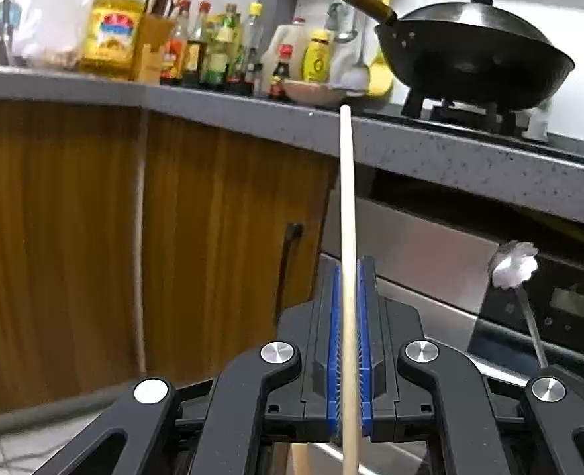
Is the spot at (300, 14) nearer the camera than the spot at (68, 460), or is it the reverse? The spot at (68, 460)
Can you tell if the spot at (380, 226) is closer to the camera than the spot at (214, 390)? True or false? False
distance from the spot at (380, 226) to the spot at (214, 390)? 0.364 metres
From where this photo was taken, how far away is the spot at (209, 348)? 0.692 metres
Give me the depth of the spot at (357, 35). 0.996 metres
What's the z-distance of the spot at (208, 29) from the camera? 0.989 metres
